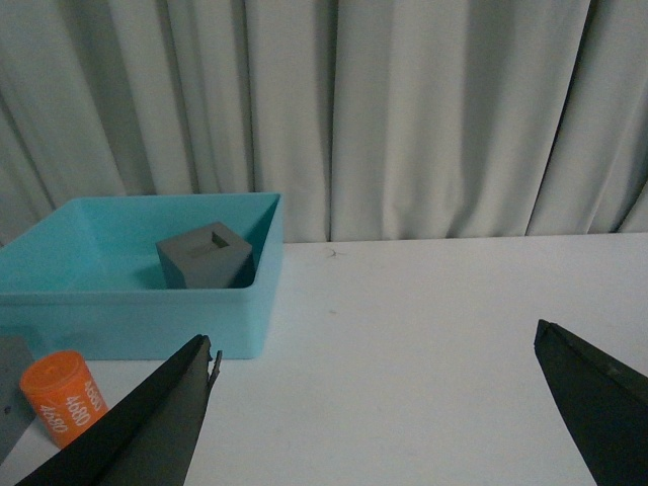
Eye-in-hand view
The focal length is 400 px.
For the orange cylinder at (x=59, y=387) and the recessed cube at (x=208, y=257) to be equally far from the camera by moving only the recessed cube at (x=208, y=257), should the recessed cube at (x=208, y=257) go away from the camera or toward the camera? Toward the camera.
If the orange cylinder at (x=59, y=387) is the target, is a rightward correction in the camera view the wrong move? Yes.
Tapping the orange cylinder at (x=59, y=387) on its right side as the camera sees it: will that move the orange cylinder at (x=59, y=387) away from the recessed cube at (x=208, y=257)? Yes.
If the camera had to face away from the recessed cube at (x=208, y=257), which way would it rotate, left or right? Right.
